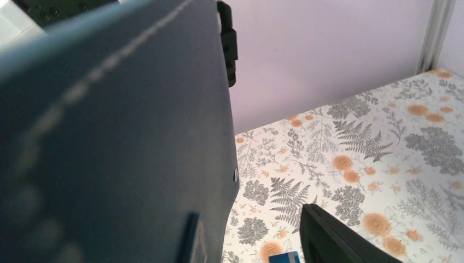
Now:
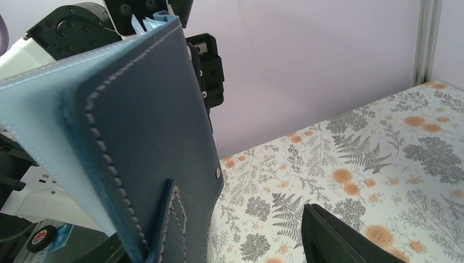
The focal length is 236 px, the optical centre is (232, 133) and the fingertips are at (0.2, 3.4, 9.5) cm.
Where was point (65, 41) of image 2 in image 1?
[50, 3]
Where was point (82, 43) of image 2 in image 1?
[70, 7]
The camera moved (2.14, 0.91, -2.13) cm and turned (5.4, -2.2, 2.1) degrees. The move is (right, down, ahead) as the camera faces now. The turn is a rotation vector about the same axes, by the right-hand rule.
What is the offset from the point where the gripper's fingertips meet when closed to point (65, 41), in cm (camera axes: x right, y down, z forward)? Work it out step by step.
Same point in image 1: (50, 3)
Lens distortion: small
With the camera's turn undone = (50, 3) rotated by (-5.4, 2.2, -2.1) degrees = (68, 40)
Parallax in x = 68 - 65 = 3 px, too small to triangulate
Depth ≈ 23.5 cm
Right of the camera ≈ -16.9 cm
Down from the camera ≈ -9.3 cm
Offset = (right, down, depth) - fingertips = (-16.9, -9.3, 23.5) - (0.2, 3.4, 9.5) = (-17.1, -12.7, 14.0) cm
Between the fingers? no
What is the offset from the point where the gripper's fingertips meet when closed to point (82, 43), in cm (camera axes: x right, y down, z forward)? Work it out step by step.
Same point in image 1: (70, 7)
Lens distortion: small
With the camera's turn undone = (70, 7) rotated by (-5.4, 2.2, -2.1) degrees = (86, 42)
Parallax in x = 86 - 82 = 4 px, too small to triangulate
Depth ≈ 23.7 cm
Right of the camera ≈ -15.4 cm
Down from the camera ≈ -9.2 cm
Offset = (right, down, depth) - fingertips = (-15.4, -9.2, 23.7) - (0.2, 3.4, 9.5) = (-15.6, -12.6, 14.2) cm
Between the fingers? no
